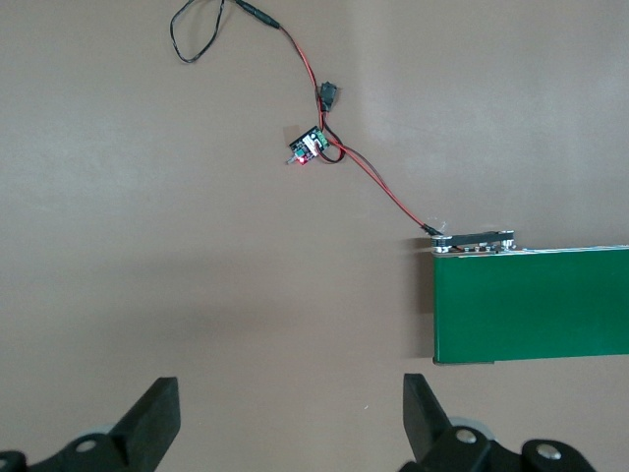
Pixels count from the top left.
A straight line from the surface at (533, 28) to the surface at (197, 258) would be fifty-nine centimetres long.
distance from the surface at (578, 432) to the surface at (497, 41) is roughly sixty-two centimetres
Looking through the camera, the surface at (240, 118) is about fifty-five centimetres away.
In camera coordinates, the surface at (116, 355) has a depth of sixty centimetres.
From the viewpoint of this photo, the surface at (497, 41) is fifty-three centimetres away.
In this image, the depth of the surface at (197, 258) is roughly fifty-eight centimetres.
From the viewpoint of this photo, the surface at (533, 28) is fifty-three centimetres away.
